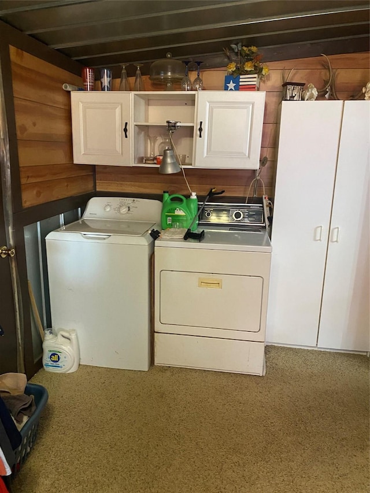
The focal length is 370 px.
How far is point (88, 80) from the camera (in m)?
2.709
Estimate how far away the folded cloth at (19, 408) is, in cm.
178.2
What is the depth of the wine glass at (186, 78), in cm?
266.6
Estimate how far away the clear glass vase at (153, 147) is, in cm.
297.9
